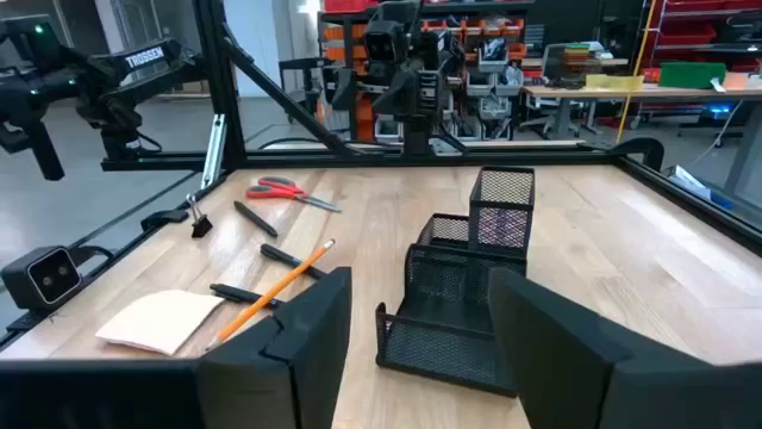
The fingertips would come level with the orange pencil near 244,316 after a forward move of 18.6 cm.
In the gripper's camera frame, the direction toward the orange pencil near 244,316 is down.
To reach the orange pencil near 244,316, the hand has to go left.
